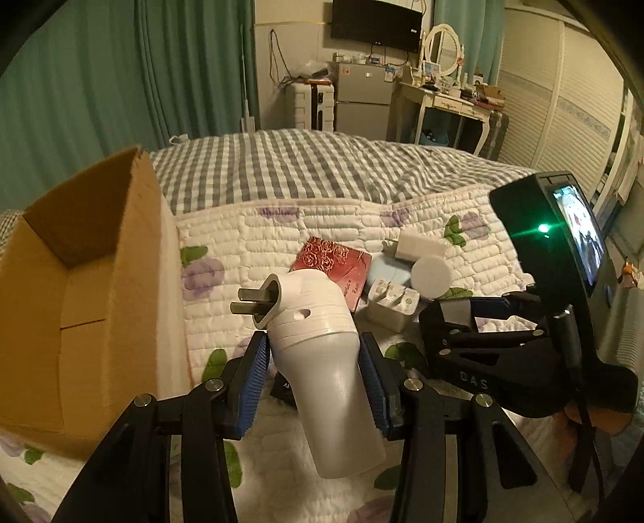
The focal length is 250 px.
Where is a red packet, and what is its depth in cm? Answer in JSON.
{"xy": [345, 266], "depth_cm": 22.9}
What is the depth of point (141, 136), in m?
1.318
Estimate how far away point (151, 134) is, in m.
1.458
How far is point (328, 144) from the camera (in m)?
0.349
